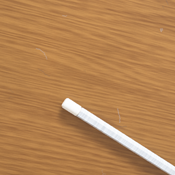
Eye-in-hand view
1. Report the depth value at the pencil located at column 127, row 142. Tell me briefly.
Roughly 247 mm from the viewpoint.
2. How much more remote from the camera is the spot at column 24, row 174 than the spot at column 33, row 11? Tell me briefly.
The spot at column 24, row 174 is farther by 36 mm.
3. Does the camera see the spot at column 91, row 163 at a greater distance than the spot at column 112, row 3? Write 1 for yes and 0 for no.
1
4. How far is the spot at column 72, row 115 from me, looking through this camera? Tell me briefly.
The depth is 247 mm.
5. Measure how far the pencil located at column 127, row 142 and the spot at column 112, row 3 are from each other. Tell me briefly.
Looks like 109 mm.
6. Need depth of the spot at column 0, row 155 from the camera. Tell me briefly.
Approximately 253 mm.
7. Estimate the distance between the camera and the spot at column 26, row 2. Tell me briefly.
About 222 mm.
